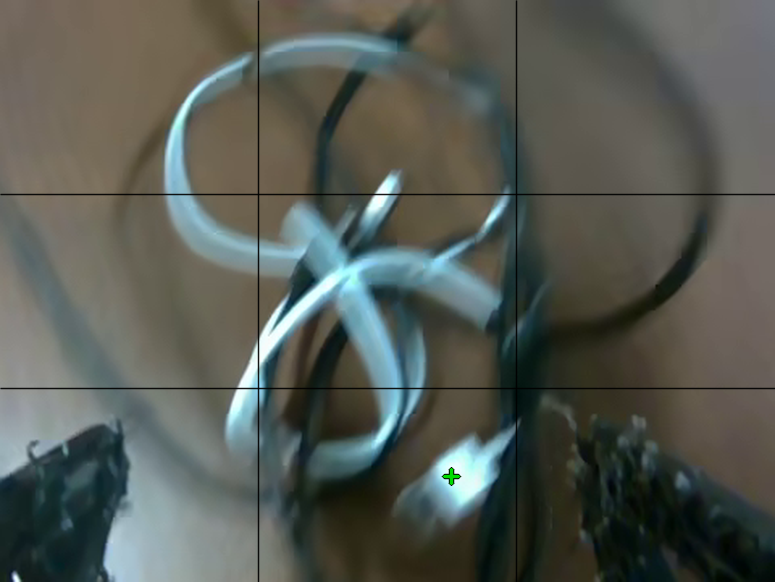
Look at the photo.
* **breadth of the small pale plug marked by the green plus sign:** 0.02 metres
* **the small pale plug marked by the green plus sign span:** 0.05 metres
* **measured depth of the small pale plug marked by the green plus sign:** 0.19 metres
